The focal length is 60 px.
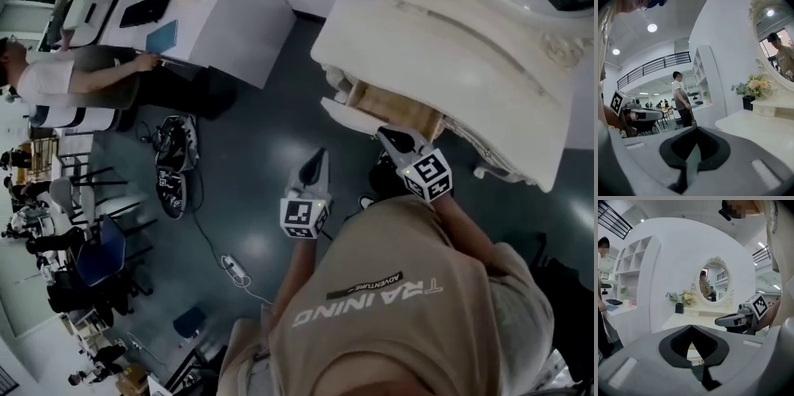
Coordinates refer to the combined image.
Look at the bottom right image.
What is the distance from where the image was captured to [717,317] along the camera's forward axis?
2.368 ft

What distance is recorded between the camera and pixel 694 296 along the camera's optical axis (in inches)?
28.42

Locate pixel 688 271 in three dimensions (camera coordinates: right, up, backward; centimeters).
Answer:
(-10.4, 40.2, -81.9)

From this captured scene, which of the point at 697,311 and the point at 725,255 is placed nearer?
the point at 697,311

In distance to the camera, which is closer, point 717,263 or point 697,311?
point 697,311

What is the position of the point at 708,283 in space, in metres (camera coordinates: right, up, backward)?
(0.188, 0.229, -0.875)

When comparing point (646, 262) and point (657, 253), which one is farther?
point (657, 253)

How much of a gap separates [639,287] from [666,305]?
49.5 centimetres

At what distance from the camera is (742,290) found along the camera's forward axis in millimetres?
852

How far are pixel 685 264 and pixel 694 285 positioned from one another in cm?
38.9

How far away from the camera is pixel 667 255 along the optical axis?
815mm

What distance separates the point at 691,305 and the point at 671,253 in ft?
3.13

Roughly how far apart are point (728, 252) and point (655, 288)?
145.1cm

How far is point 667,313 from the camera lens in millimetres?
851

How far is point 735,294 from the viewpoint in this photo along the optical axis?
0.84 meters

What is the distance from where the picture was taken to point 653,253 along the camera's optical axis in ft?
2.36

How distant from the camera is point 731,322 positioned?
0.553 ft
